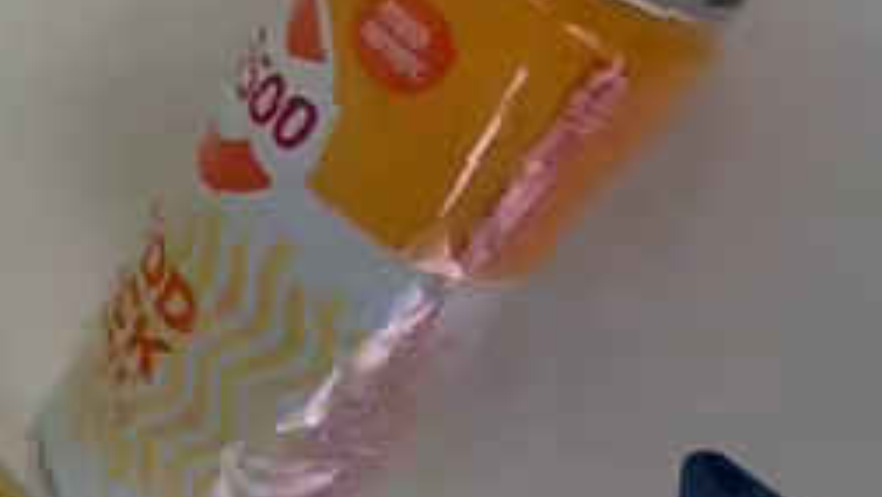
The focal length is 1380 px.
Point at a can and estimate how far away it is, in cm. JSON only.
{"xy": [484, 15], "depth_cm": 15.9}
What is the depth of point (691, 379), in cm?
21.4
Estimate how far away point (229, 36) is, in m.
0.240
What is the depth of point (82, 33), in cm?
25.6
